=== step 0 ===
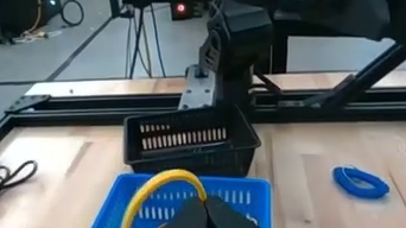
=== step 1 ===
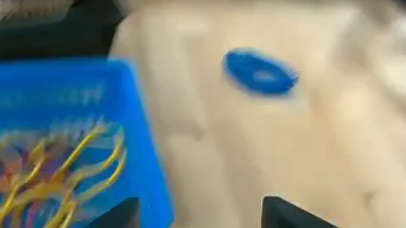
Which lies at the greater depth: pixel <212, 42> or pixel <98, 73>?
Pixel <212, 42>.
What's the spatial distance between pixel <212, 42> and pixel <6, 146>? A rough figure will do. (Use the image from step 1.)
About 21 cm.
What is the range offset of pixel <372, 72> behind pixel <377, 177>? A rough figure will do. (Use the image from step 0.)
About 10 cm.
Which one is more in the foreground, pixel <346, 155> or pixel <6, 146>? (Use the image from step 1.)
Pixel <6, 146>.
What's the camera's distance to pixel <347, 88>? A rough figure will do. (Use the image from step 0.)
About 56 cm.
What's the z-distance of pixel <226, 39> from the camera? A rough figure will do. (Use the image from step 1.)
About 36 cm.
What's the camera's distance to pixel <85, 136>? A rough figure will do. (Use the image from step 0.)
About 58 cm.
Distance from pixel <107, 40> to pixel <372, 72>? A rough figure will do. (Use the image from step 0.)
About 385 cm.
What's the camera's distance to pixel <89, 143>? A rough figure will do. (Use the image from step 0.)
About 56 cm.
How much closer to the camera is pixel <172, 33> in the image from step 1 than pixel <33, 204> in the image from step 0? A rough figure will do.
8 cm.
